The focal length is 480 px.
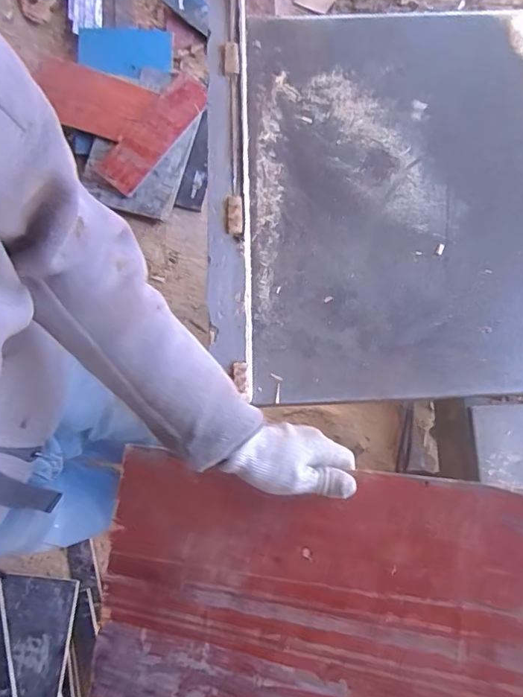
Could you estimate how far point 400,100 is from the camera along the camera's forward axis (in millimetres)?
888

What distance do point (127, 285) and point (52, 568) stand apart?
1.271m

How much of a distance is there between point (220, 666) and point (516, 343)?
2.021 ft

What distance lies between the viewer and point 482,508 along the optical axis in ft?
1.383

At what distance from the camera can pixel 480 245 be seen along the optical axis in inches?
31.24

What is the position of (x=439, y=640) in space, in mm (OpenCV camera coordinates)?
(166, 272, 404)

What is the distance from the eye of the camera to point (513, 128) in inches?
34.76

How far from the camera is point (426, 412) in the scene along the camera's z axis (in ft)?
4.438

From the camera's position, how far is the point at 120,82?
178.6cm

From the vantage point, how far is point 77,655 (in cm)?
130.1

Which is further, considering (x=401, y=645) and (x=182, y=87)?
(x=182, y=87)

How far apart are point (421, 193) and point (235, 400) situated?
1.818 feet

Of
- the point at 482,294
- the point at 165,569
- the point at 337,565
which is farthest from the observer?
the point at 482,294

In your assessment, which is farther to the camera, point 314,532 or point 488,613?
point 314,532

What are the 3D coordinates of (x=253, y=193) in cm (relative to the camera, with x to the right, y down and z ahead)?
(-0.9, -24.9, 84.5)

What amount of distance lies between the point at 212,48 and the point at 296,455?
70.6 cm

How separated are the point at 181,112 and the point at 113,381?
1.553 metres

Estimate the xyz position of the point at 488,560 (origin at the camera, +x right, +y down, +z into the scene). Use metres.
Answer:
(0.210, 0.196, 0.407)

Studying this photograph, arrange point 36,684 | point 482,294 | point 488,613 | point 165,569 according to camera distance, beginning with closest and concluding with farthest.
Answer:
point 488,613 < point 165,569 < point 482,294 < point 36,684

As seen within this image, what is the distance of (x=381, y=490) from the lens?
1.528 ft

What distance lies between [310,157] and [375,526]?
64.3cm

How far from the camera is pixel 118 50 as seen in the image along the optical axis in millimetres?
1889
